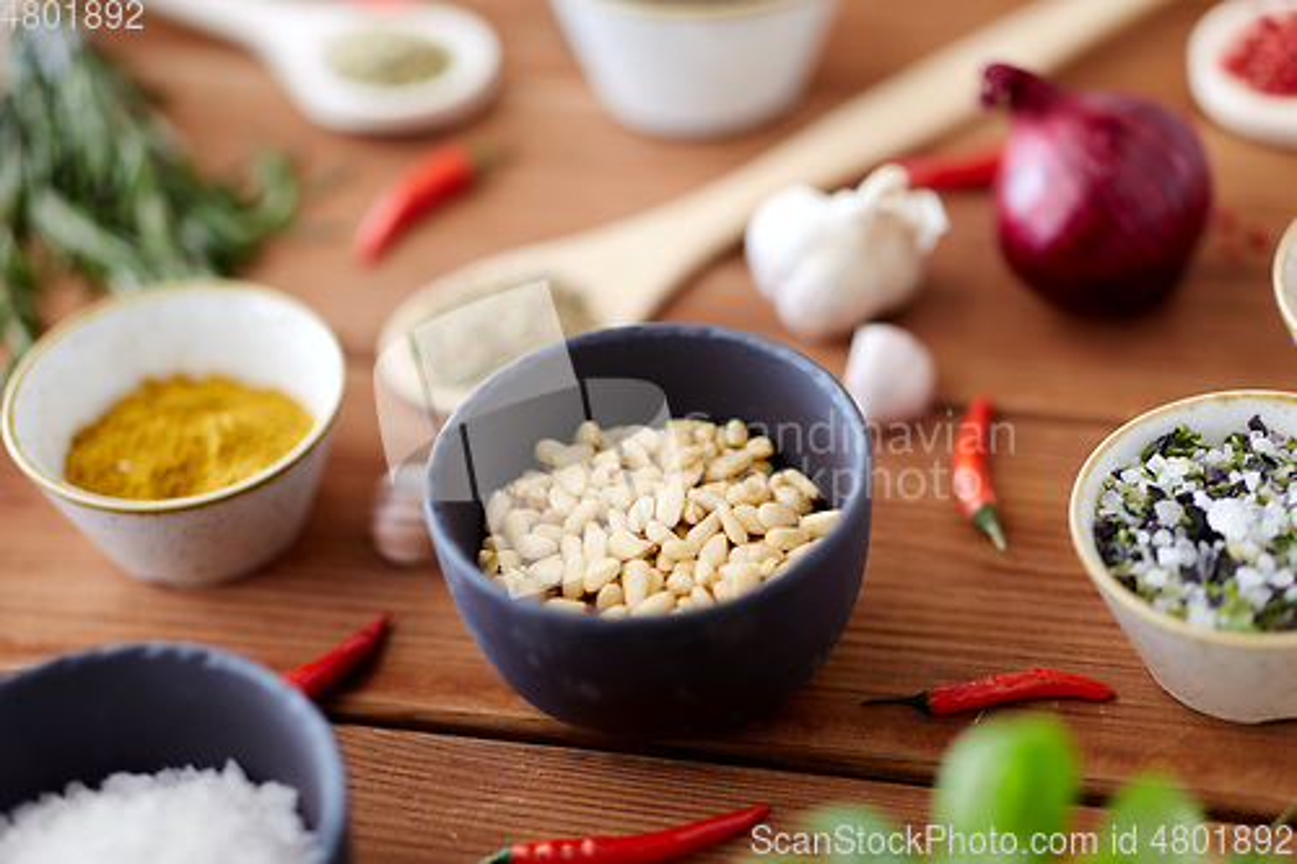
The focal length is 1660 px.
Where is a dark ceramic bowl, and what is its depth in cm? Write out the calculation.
Location: (654, 647)
Opposite edges: (649, 325), (665, 735)
Span in pixels = √((665 - 649)² + (735 - 325)²) = 410 px
True span ≈ 9.5 cm
Depth = focal length × true span / span in pixels = 1660 × 9.5 / 410 = 38.5 cm
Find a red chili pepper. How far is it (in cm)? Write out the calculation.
Location: (1002, 691)
Opposite edges: (862, 704), (1111, 688)
Span in pixels = √((1111 - 862)² + (704 - 688)²) = 250 px
True span ≈ 6.2 cm
Depth = focal length × true span / span in pixels = 1660 × 6.2 / 250 = 41.2 cm
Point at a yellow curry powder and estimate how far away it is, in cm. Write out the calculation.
Location: (185, 439)
Opposite edges: (68, 463), (309, 416)
Span in pixels = √((309 - 68)² + (463 - 416)²) = 246 px
True span ≈ 6.8 cm
Depth = focal length × true span / span in pixels = 1660 × 6.8 / 246 = 45.9 cm
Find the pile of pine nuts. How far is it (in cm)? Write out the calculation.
Location: (649, 520)
Opposite edges: (486, 538), (836, 512)
Span in pixels = √((836 - 486)² + (538 - 512)²) = 351 px
True span ≈ 8.8 cm
Depth = focal length × true span / span in pixels = 1660 × 8.8 / 351 = 41.6 cm
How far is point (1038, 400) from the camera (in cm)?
49.2
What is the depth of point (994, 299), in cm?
53.3
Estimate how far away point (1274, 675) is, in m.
0.373
